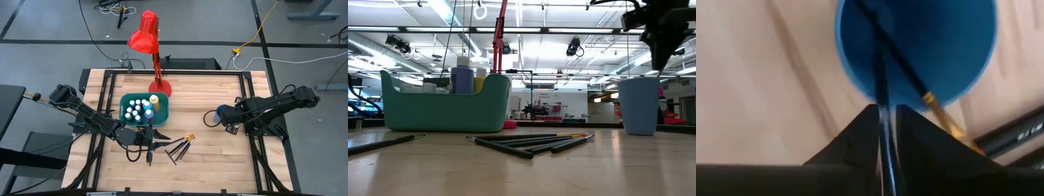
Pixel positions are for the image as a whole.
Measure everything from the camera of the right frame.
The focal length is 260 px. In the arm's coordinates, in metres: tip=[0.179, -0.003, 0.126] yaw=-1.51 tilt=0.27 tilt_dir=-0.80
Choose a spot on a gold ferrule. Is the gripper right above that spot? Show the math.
Gold ferrule: at (933, 103)
Spot straight below the gripper: (847, 63)
Error right in the image ≈ 0.028 m
Error up in the image ≈ -0.002 m
Image right, in the arm's axes = (cos(yaw), sin(yaw)) = (cos(-1.51), sin(-1.51)) = (0.061, -0.998)
Image up, in the arm's axes = (-sin(yaw), cos(yaw)) = (0.998, 0.061)
Move = error right × image right + error up × image up = 0.028 × (0.061, -0.998) + (-0.002) × (0.998, 0.061) = (0.000, -0.028) m
New position = tip + move = (0.179, -0.003) + (0.000, -0.028) = (0.179, -0.031) m
Length of the move = √(0.000² + (-0.028)²) = 0.028 m
Lined up (within 0.02 m)? 0.028 ≥ 0.02, so no
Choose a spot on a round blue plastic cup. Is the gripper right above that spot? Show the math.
Round blue plastic cup: at (957, 6)
Spot straight below the gripper: (847, 63)
Error right in the image ≈ 0.054 m
Error up in the image ≈ 0.049 m
Image right, in the arm's axes = (cos(yaw), sin(yaw)) = (cos(-1.51), sin(-1.51)) = (0.061, -0.998)
Image up, in the arm's axes = (-sin(yaw), cos(yaw)) = (0.998, 0.061)
Move = error right × image right + error up × image up = 0.054 × (0.061, -0.998) + 0.049 × (0.998, 0.061) = (0.052, -0.051) m
New position = tip + move = (0.179, -0.003) + (0.052, -0.051) = (0.231, -0.054) m
Length of the move = √(0.052² + (-0.051)²) = 0.073 m
Lined up (within 0.02 m)? 0.073 ≥ 0.02, so no
